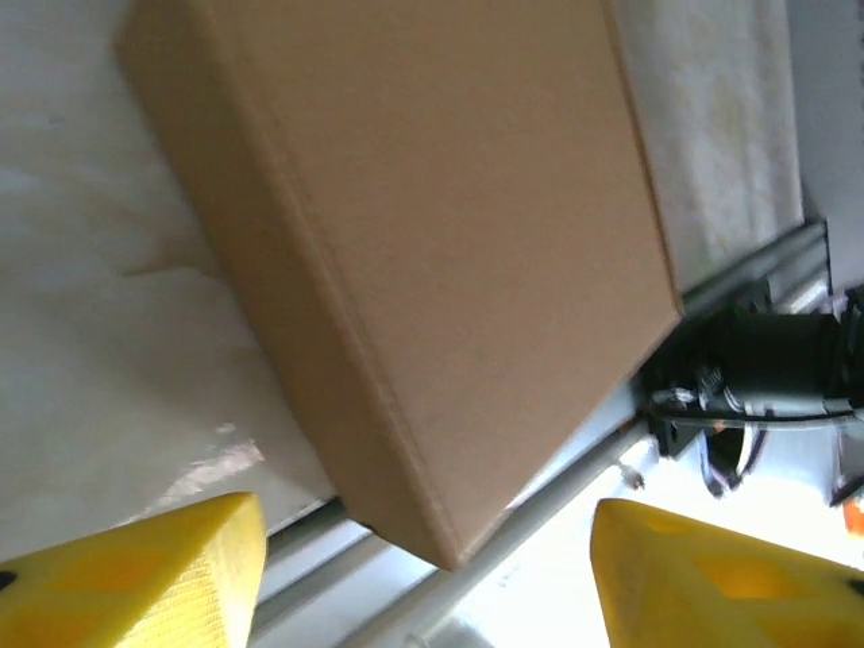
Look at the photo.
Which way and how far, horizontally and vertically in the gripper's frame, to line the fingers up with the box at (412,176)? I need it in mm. 4 millimetres to the left / 49 millimetres up
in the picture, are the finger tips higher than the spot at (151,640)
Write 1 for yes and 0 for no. 1
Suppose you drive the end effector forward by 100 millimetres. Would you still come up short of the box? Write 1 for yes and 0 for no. 0
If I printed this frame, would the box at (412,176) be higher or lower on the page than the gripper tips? higher
